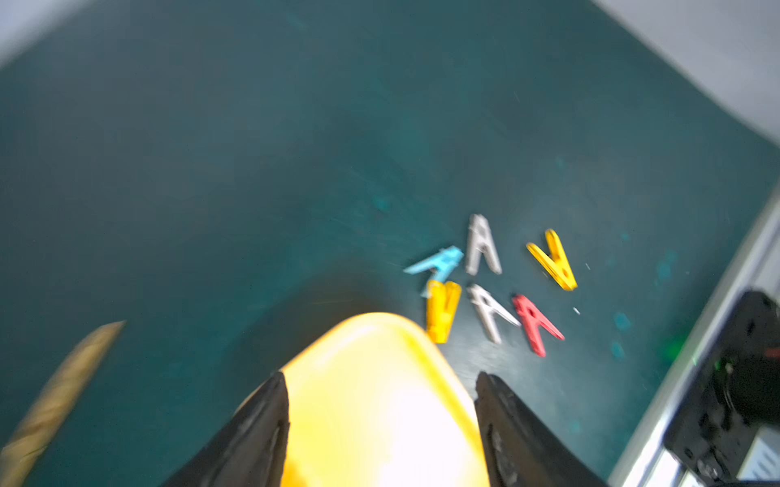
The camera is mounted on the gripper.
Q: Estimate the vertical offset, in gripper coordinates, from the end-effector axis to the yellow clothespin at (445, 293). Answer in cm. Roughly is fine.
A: The gripper's vertical error to the yellow clothespin at (445, 293), expressed in its own frame, is 8cm down.
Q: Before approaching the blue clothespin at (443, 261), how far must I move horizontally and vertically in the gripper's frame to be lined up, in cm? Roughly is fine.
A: The alignment correction needed for the blue clothespin at (443, 261) in the gripper's own frame is 6cm right and 6cm down.
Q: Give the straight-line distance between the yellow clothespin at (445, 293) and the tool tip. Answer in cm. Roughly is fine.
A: The fingertips are 19cm from the yellow clothespin at (445, 293).
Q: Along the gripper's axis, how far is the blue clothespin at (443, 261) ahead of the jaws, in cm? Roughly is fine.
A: 18cm in the pointing direction.
